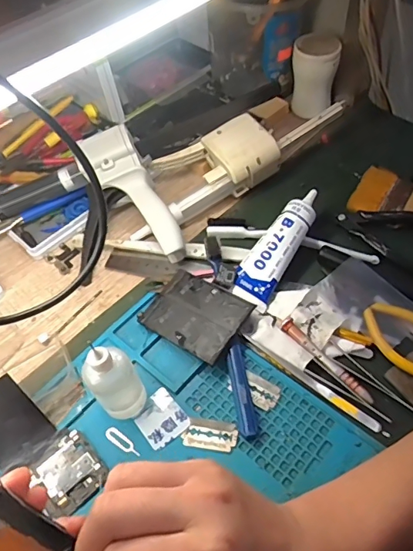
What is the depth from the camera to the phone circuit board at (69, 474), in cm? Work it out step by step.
Opposite edges: (46, 512), (105, 463)
Physical size across the line of sight: about 5.6 cm
Apparent size = sqrt((105 - 46)^2 + (512 - 463)^2) = 77 px
Focal length: about 460 px
Distance = focal length * physical size / apparent size = 460 * 5.6 / 77 = 33.5 cm
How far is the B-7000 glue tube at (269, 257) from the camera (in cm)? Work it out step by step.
Opposite edges: (313, 188), (250, 302)
Physical size across the line of sight: about 12.4 cm
Apparent size = sqrt((313 - 250)^2 + (302 - 188)^2) = 130 px
Distance = focal length * physical size / apparent size = 460 * 12.4 / 130 = 43.9 cm
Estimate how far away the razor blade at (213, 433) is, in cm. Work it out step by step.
Opposite edges: (181, 434), (237, 443)
Physical size across the line of sight: about 4.3 cm
Apparent size = sqrt((237 - 181)^2 + (443 - 434)^2) = 57 px
Distance = focal length * physical size / apparent size = 460 * 4.3 / 57 = 34.7 cm
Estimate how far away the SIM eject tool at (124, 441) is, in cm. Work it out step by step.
Opposite edges: (106, 429), (139, 456)
Physical size across the line of sight: about 3.2 cm
Apparent size = sqrt((139 - 106)^2 + (456 - 429)^2) = 43 px
Distance = focal length * physical size / apparent size = 460 * 3.2 / 43 = 34.2 cm
